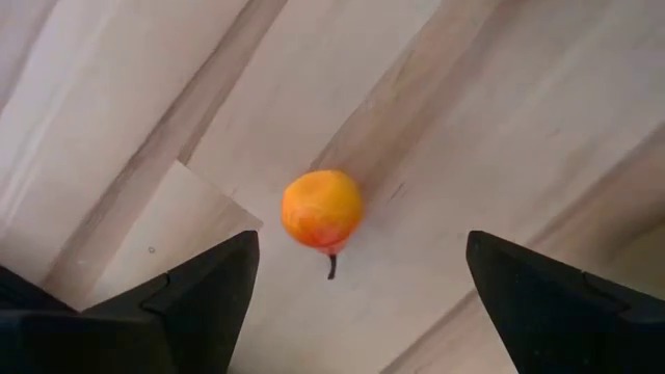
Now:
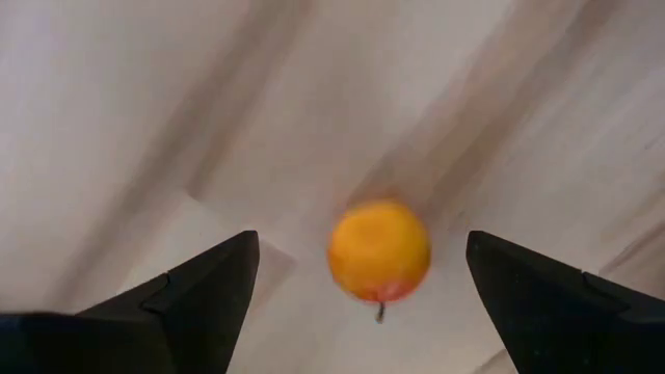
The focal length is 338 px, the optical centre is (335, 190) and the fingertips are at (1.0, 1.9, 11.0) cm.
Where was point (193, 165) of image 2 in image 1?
[186, 137]
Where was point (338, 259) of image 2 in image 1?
[287, 210]
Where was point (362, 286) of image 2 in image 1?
[307, 235]
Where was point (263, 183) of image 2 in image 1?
[239, 153]
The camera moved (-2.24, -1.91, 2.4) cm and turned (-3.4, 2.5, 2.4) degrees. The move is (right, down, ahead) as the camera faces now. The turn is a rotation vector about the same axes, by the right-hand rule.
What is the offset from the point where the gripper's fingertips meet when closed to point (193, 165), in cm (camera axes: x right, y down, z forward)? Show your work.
Same point in image 1: (186, 137)
Lens distortion: small
Corrected for the turn = (186, 137) rotated by (3.4, -2.5, -2.4) degrees = (164, 122)
Disparity in y = 122 - 165 = -43 px
Pixels from centre = 122 - 190 = -68 px
Depth = (focal length * move down - pixels from centre * move ahead) / disparity = (338 * (-1.91) - (-68) * 2.4) / (-43) = (-645.58 - (-163.2)) / (-43) = -482.38 / (-43) = 11.2 cm
Right of the camera = (x - centre x) * depth / focal length = (193 - 335) * 11.2 / 338 = -4.7 cm
Down from the camera = (y - centre y) * depth / focal length = (165 - 190) * 11.2 / 338 = -0.8 cm
Offset = (right, down, depth) - fingertips = (-4.7, -0.8, 11.2) - (1.0, 1.9, 11.0) = (-5.7, -2.7, 0.2) cm
Between the fingers? no
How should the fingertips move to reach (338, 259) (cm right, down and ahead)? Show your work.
Same point in image 1: (287, 210)
Lens distortion: small
Corrected for the turn = (287, 210) rotated by (3.4, -2.5, -2.4) degrees = (272, 192)
Disparity in y = 192 - 259 = -67 px
Pixels from centre = 192 - 190 = 2 px
Depth = (focal length * move down - pixels from centre * move ahead) / disparity = (338 * (-1.91) - 2 * 2.4) / (-67) = (-645.58 - 4.8) / (-67) = -650.38 / (-67) = 9.7 cm
Right of the camera = (x - centre x) * depth / focal length = (338 - 335) * 9.7 / 338 = 0.1 cm
Down from the camera = (y - centre y) * depth / focal length = (259 - 190) * 9.7 / 338 = 2.0 cm
Offset = (right, down, depth) - fingertips = (0.1, 2.0, 9.7) - (1.0, 1.9, 11.0) = (-0.9, 0.1, -1.3) cm
Between the fingers? yes
